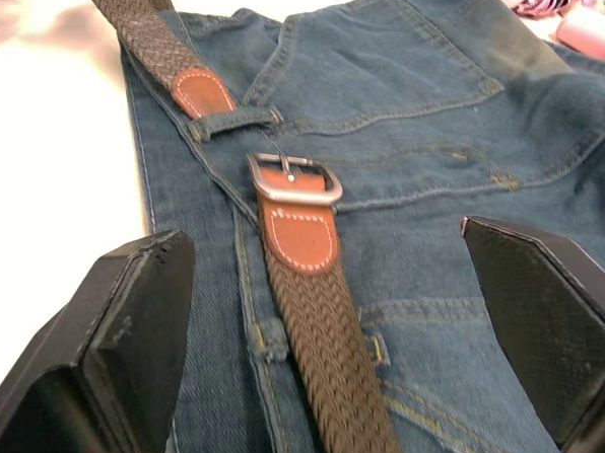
The long dark-brown braided belt at column 322, row 340 or the spot at column 452, row 193: which one is farther away from the camera?
Answer:
spot at column 452, row 193
Camera-wise, the spot at column 521, row 314 or the spot at column 584, row 215, which is closer?
Answer:
spot at column 521, row 314
Measure how far the spot at column 481, row 123 and the long dark-brown braided belt at column 322, row 340 are from each other. [centimeters] Leave out the unit.
Answer:
21.6
depth from camera for the spot at column 413, row 326
[centimeters] Leave out the unit.
Answer:
15.0
What's the z-distance of the spot at column 481, row 123 from the camera in centimeters? Leave out the unit.
Answer:
27.9
Under 30 centimetres from the camera, the spot at column 208, row 388?
Answer:
Yes
depth from camera for the spot at column 348, row 132
[centimeters] Leave out the unit.
Answer:
24.6
